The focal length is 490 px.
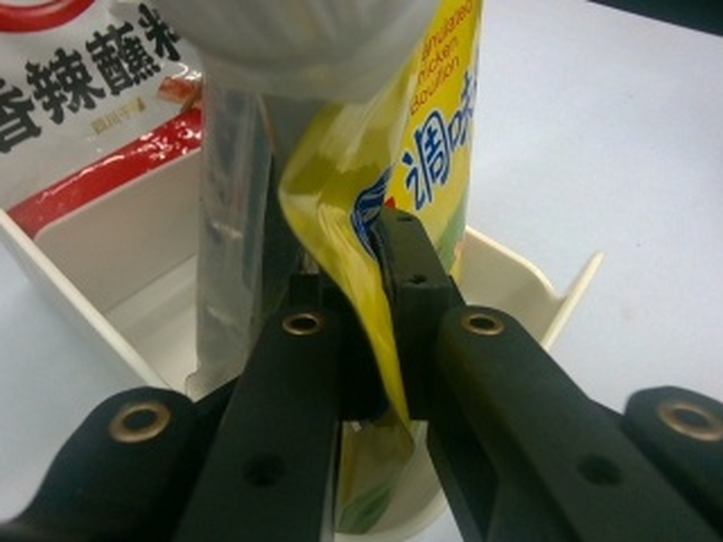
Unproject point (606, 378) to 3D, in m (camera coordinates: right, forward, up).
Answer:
(0.112, 0.230, -0.049)

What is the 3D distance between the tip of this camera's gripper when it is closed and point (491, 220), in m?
0.21

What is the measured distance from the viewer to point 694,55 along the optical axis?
0.49 metres

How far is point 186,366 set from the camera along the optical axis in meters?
0.21

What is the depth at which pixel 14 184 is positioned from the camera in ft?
0.66

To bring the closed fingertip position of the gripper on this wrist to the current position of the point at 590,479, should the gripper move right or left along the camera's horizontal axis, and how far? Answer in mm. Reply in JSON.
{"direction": "right", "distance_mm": 25}

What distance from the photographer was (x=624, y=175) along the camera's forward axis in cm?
34.1

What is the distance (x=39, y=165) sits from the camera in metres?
0.21

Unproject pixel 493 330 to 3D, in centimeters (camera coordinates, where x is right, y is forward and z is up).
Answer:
(2.0, 7.6, -0.9)

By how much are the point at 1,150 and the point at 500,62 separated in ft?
1.31

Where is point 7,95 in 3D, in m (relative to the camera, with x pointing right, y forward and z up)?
(-0.145, 0.192, 0.072)

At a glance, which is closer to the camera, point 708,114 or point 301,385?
point 301,385

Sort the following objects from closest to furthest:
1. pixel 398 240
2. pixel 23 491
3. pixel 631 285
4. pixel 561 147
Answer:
1. pixel 398 240
2. pixel 23 491
3. pixel 631 285
4. pixel 561 147

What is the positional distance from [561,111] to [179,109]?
29.9cm

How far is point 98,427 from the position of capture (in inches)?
2.26

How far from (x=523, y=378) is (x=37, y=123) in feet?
0.74

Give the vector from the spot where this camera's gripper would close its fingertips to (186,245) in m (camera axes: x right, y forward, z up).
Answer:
(-0.089, 0.139, 0.009)

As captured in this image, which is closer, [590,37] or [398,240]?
[398,240]

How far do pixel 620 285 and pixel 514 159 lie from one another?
0.12m

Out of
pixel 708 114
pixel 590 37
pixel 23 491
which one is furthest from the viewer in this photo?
pixel 590 37

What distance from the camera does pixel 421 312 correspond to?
0.273 ft

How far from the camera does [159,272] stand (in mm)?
243

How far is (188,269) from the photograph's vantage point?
0.25 meters

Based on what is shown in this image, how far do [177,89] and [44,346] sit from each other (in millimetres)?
135

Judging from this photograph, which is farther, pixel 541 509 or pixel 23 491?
pixel 23 491

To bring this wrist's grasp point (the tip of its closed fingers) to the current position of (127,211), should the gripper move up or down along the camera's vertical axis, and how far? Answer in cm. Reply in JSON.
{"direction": "up", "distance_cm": 2.2}
